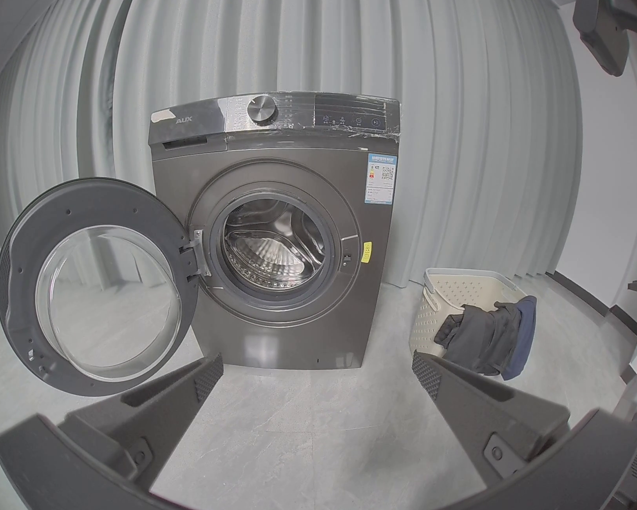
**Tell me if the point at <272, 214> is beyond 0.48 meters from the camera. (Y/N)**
Y.

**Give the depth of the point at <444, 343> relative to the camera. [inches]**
20.0 inches from the camera.

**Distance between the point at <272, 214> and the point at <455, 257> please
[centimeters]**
Roughly 114.1 centimeters.

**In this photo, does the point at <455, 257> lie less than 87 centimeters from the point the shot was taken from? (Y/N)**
N.

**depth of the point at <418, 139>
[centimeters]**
Approximately 88.2 centimeters.

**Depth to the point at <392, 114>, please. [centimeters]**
I'd say 36.5 centimeters.

